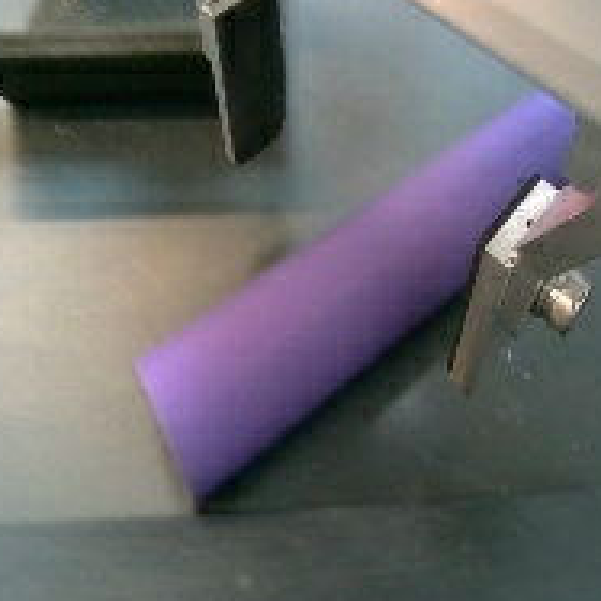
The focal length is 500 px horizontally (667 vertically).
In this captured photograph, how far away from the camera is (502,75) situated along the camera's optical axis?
229mm

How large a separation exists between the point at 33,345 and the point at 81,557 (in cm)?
7.2

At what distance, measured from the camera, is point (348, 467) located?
5.63 inches

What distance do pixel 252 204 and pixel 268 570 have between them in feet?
0.372

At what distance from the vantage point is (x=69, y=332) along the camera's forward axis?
16.8 centimetres

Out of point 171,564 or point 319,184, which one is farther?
point 319,184

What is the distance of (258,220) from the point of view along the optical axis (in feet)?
0.621

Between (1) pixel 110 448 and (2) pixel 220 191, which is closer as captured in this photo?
(1) pixel 110 448

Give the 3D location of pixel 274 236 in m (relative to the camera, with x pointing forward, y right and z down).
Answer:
(0.185, -0.009, -0.017)

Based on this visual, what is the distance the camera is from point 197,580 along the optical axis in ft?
0.343

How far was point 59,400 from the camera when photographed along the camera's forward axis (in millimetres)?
156

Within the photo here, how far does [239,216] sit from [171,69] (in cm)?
5.0

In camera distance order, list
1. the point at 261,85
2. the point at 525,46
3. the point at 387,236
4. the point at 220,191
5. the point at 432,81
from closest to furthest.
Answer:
the point at 525,46, the point at 387,236, the point at 261,85, the point at 220,191, the point at 432,81

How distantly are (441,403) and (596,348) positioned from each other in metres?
0.056

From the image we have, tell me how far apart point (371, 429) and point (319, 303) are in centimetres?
3.6

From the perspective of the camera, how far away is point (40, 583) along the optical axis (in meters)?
0.107

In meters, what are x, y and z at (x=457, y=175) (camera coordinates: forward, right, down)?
(0.151, 0.048, -0.028)

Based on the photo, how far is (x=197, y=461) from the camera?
0.118 m

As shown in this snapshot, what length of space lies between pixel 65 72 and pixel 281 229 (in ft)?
0.308

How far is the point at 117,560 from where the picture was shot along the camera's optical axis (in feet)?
0.367

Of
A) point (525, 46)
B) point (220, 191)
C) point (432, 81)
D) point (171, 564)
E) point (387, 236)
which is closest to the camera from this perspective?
point (525, 46)

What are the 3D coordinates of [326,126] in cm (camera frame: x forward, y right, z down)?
(21.4, 1.1, -5.5)

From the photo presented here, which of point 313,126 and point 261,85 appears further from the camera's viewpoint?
point 313,126
